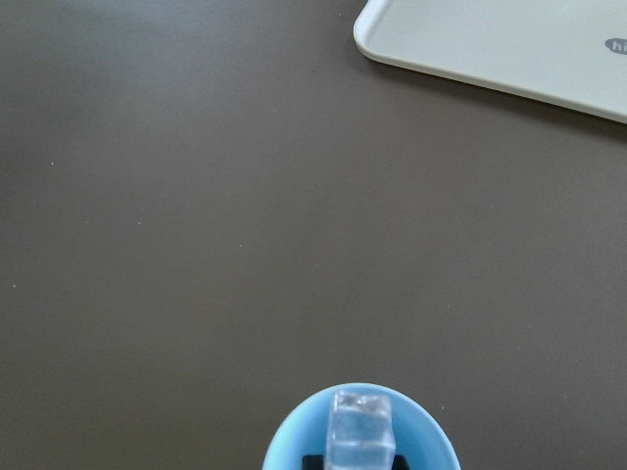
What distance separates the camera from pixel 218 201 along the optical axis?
0.338 meters

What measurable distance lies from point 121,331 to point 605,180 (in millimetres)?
337

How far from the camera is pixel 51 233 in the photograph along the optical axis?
348 mm

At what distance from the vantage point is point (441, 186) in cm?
31.5

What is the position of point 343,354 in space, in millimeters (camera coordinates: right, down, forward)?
(17, 74, 274)

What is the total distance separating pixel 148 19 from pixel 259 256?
0.967 feet

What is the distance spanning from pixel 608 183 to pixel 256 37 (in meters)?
0.309

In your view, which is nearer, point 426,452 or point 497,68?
point 426,452

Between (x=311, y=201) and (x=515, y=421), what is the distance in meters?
0.186

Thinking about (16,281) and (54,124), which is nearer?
(16,281)

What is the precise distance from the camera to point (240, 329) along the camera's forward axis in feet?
0.955

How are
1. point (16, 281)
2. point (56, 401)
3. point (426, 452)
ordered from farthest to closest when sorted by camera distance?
point (16, 281)
point (56, 401)
point (426, 452)

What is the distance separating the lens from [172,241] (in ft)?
1.079

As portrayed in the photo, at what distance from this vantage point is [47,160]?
0.384 meters

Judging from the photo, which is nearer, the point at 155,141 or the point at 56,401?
the point at 56,401

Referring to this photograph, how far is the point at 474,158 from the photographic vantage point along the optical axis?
32.2 centimetres

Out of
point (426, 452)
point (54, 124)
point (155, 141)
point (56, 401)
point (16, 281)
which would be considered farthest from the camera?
point (54, 124)

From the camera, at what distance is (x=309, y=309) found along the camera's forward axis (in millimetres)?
290

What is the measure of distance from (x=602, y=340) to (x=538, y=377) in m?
0.043

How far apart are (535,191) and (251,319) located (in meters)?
0.207

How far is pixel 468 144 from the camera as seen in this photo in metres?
0.327

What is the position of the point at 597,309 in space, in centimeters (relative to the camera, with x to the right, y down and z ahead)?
(16.4, 4.5, 26.3)

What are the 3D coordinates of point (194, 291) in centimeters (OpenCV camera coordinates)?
(-8.2, 3.9, 30.8)
